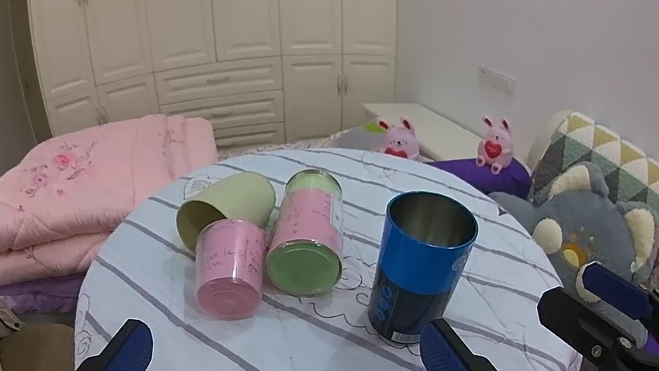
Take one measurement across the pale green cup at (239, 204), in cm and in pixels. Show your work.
Physical span ≈ 11.6 cm
Opposite edges: (177, 226), (274, 192)
Span in pixels = √((274 − 177)² + (226 − 192)²) = 103 px
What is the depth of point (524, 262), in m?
0.31
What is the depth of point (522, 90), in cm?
97.5
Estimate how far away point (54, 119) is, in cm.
169.1
